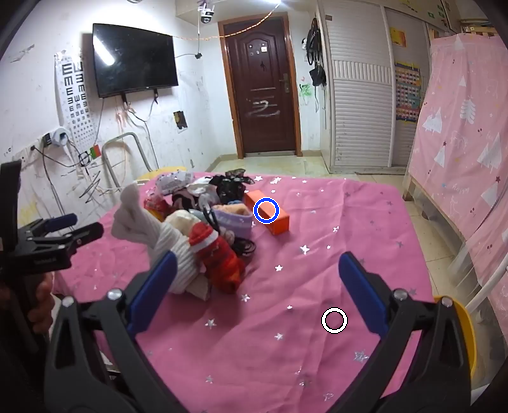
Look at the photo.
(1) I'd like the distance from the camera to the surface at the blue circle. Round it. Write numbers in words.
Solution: Twenty-six centimetres.
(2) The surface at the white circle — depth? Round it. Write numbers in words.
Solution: Fourteen centimetres.
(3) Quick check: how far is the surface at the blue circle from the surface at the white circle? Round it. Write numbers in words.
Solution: Sixteen centimetres.
